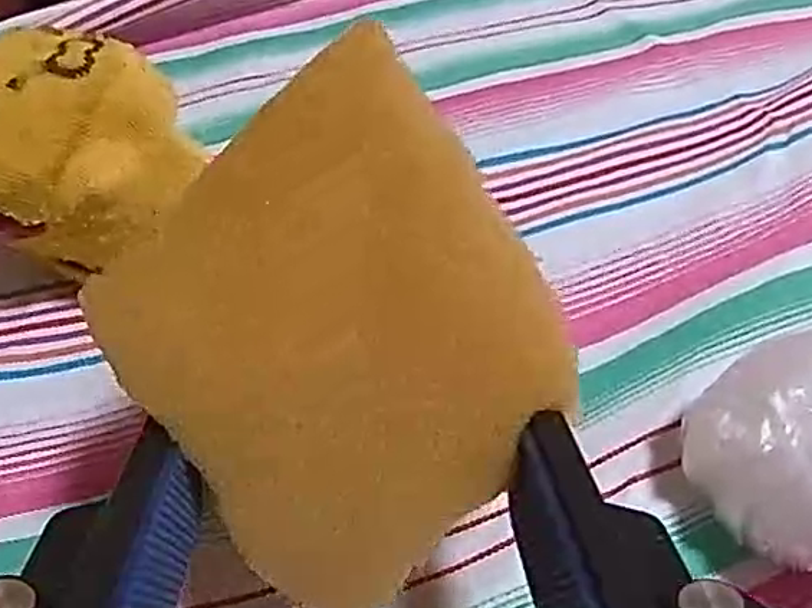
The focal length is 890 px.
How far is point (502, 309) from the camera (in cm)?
11.6
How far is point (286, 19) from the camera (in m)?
0.323
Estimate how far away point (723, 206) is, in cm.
22.2
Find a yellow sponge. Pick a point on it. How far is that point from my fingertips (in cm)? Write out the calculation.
Where the fingertips would meet: at (357, 437), depth: about 12.9 cm
Yellow sponge: at (337, 324), depth: about 11.4 cm
Forward = object depth - fingertip depth = 11.4 - 12.9 = -1.5 cm
Right of the fingertips: about -0.3 cm
Down from the fingertips: about -2.0 cm
Distance = sqrt(forward^2 + right^2 + down^2) = sqrt((-1.5)^2 + (-0.3)^2 + (-2.0)^2) = 2.5 cm
